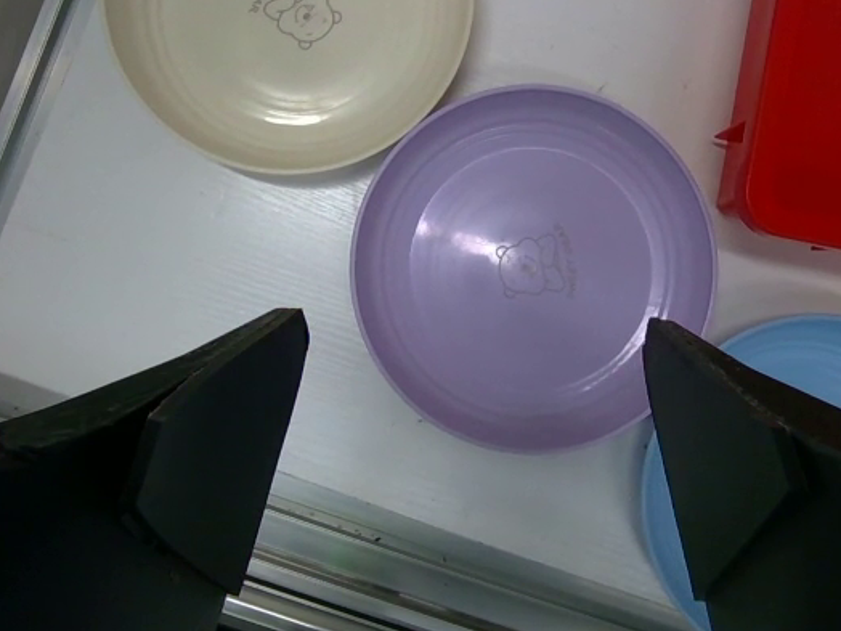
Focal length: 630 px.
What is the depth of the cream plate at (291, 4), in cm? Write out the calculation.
Physical size ≈ 19.8 cm
Opposite edges: (106, 20), (471, 20)
Size in the image = 471 - 106 = 365 px
Depth = focal length × physical size / size in the image = 630 × 19.8 / 365 = 34.2 cm
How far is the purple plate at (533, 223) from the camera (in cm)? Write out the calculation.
Physical size ≈ 19.8 cm
Opposite edges: (430, 418), (631, 114)
Size in the image = √((631 - 430)² + (418 - 114)²) = 364 px
Depth = focal length × physical size / size in the image = 630 × 19.8 / 364 = 34.3 cm
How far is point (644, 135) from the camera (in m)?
0.35
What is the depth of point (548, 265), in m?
0.36
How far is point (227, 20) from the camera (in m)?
0.36
